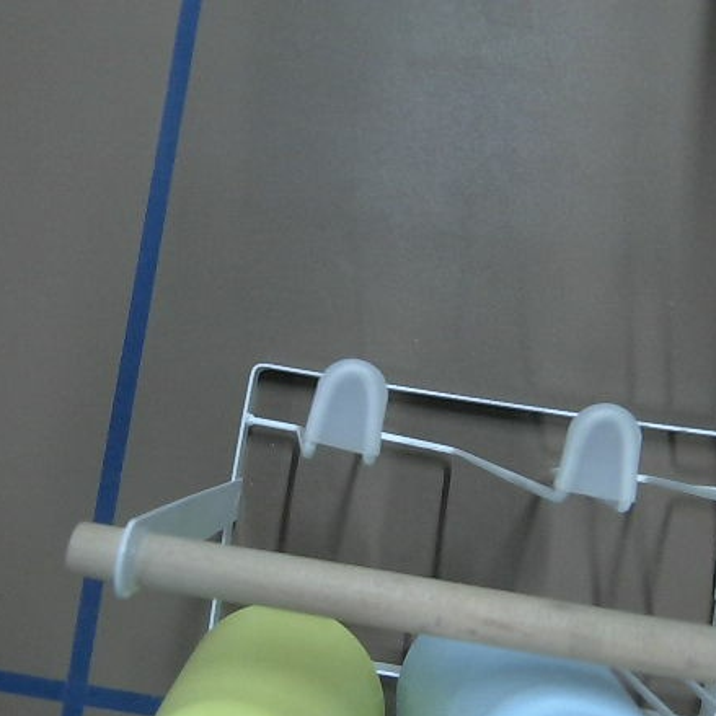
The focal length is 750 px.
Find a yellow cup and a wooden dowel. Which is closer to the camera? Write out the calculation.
Yellow cup: at (274, 700), depth ≈ 20.4 cm
Wooden dowel: at (366, 596), depth ≈ 18.3 cm
Comparison: 18.3 < 20.4
Answer: wooden dowel
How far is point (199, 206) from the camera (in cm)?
37.1
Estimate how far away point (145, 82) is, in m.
0.376
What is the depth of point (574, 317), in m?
0.359
